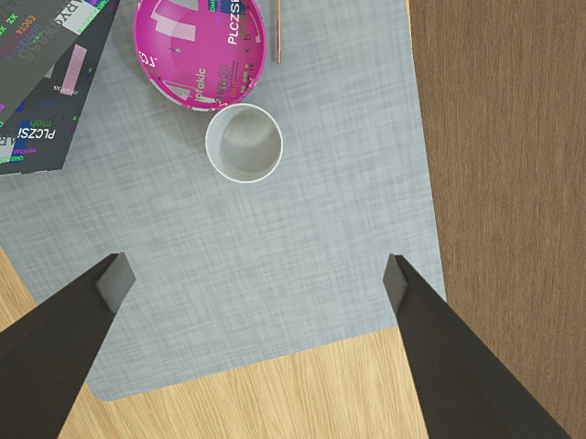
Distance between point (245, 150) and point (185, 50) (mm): 95 mm
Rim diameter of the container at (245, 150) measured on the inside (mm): 55 mm
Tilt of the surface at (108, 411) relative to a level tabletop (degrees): 0 deg
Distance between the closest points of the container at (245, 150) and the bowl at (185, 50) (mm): 5 mm
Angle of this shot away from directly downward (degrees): 16 deg
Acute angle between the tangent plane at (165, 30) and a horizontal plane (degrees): 32 deg
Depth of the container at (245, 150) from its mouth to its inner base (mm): 53 mm
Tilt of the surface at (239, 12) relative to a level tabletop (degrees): 37 deg
